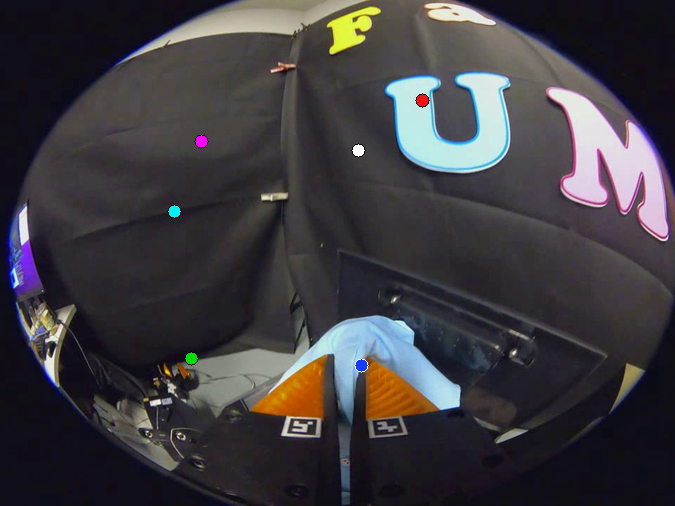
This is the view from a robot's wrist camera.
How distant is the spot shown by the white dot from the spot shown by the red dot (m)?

0.273

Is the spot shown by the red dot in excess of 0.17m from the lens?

yes

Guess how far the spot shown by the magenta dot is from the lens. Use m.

0.601

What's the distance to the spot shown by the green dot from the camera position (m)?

1.040

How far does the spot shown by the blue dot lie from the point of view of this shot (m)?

0.115

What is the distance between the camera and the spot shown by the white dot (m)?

0.618

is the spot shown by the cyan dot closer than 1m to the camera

yes

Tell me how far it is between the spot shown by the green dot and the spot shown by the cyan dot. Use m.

1.059

